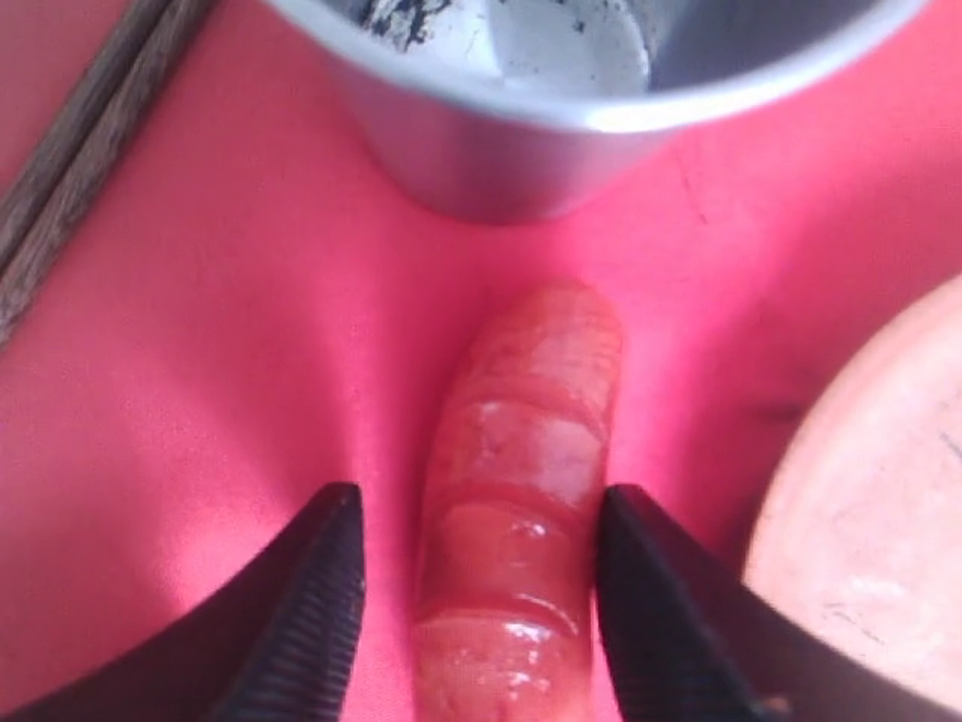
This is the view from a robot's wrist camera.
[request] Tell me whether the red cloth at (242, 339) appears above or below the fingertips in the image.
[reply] above
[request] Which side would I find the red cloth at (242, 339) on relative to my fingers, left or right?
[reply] left
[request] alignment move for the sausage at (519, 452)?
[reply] 0.3 inches right; 0.7 inches up
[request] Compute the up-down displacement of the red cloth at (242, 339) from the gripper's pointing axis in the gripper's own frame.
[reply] 1.0 inches up
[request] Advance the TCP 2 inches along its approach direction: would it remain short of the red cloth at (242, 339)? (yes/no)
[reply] no
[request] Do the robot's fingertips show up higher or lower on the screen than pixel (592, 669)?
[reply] higher
